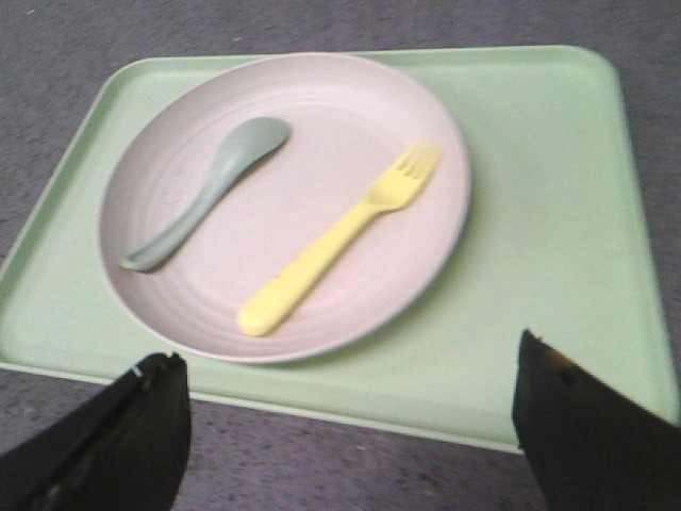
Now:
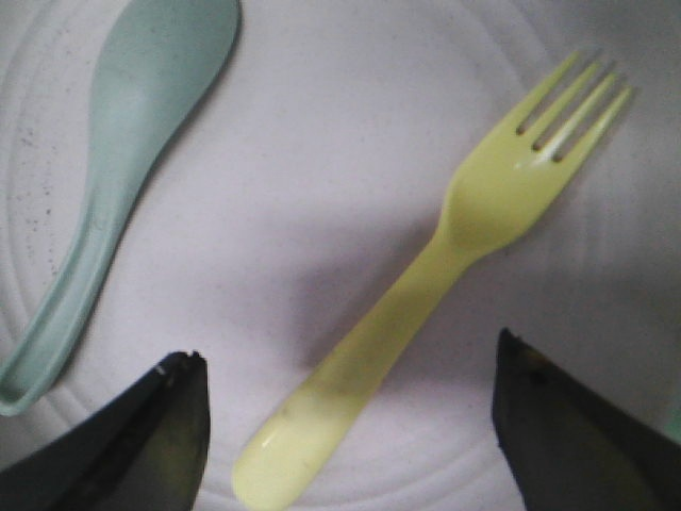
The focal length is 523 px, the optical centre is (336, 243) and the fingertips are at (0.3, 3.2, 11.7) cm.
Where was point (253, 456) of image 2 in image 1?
[254, 301]
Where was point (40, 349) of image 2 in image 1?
[153, 249]
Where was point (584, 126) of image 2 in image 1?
[423, 165]
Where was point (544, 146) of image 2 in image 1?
[408, 174]
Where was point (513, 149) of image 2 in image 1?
[395, 175]
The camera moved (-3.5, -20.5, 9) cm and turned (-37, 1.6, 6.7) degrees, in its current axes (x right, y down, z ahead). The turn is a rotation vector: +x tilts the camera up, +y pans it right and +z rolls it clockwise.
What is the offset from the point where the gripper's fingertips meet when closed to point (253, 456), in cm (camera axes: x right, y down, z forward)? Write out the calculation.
Match in image 1: (254, 301)
Lens distortion: small
With the camera's turn undone = (254, 301) rotated by (37, -1.6, -6.7) degrees = (211, -54)
Disparity in y = -54 - 456 = -510 px
Pixels from centre = -54 - 243 = -297 px
Depth = (focal length · move down - pixels from centre · move ahead) / disparity = (523 · (-20.5) - (-297) · 9) / (-510) = (-10721.5 - (-2673)) / (-510) = -8048.5 / (-510) = 15.8 cm
Right of the camera = (x - centre x) · depth / focal length = (253 - 336) · 15.8 / 523 = -2.5 cm
Down from the camera = (y - centre y) · depth / focal length = (456 - 243) · 15.8 / 523 = 6.4 cm
From the fingertips = (right, down, depth) - fingertips = (-2.5, 6.4, 15.8) - (0.3, 3.2, 11.7) = (-2.8, 3.2, 4.1) cm
Is that point where the fingertips would close? no
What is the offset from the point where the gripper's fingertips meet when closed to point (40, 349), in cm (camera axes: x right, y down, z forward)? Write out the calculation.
Match in image 1: (153, 249)
Lens distortion: small
With the camera's turn undone = (153, 249) rotated by (37, -1.6, -6.7) degrees = (72, -112)
Disparity in y = -112 - 349 = -461 px
Pixels from centre = -112 - 243 = -355 px
Depth = (focal length · move down - pixels from centre · move ahead) / disparity = (523 · (-20.5) - (-355) · 9) / (-461) = (-10721.5 - (-3195)) / (-461) = -7526.5 / (-461) = 16.3 cm
Right of the camera = (x - centre x) · depth / focal length = (40 - 336) · 16.3 / 523 = -9.2 cm
Down from the camera = (y - centre y) · depth / focal length = (349 - 243) · 16.3 / 523 = 3.3 cm
From the fingertips = (right, down, depth) - fingertips = (-9.2, 3.3, 16.3) - (0.3, 3.2, 11.7) = (-9.5, 0.1, 4.6) cm
Is that point where the fingertips would close? no
